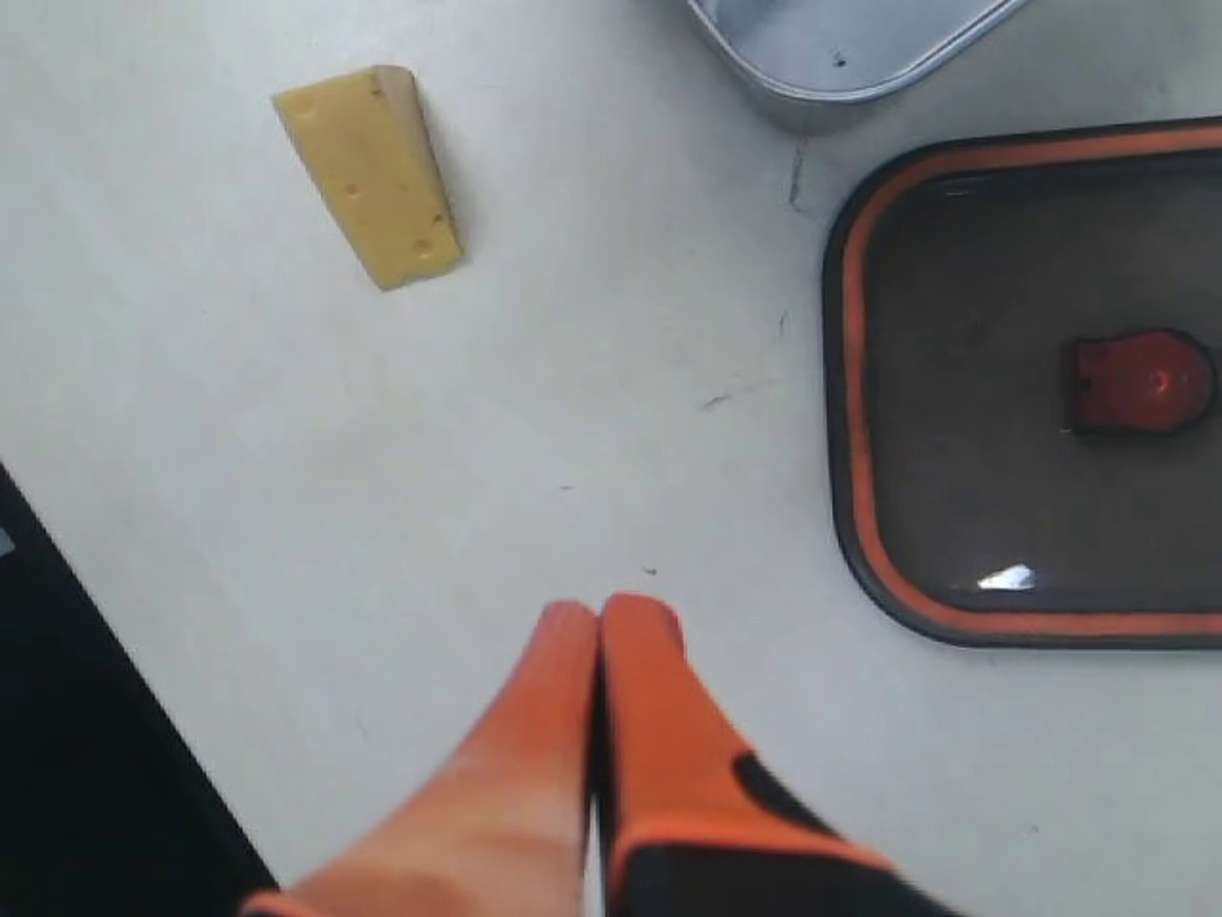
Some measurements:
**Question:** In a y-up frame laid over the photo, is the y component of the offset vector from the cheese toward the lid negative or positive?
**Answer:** negative

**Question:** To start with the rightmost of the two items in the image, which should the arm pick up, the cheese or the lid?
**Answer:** the lid

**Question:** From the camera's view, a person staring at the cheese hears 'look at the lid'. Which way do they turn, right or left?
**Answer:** right

